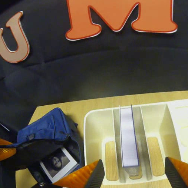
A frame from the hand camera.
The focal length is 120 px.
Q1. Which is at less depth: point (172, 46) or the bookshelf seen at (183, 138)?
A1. Pretty sure it's the bookshelf seen at (183, 138).

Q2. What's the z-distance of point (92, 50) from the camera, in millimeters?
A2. Approximately 400 millimeters.

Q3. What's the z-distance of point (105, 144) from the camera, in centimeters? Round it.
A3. Approximately 42 centimeters.

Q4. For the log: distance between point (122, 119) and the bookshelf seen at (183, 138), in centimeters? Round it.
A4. approx 18 centimeters

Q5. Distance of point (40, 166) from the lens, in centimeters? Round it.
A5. Somewhere near 37 centimeters.

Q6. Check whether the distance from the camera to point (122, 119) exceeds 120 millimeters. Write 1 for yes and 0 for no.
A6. 1

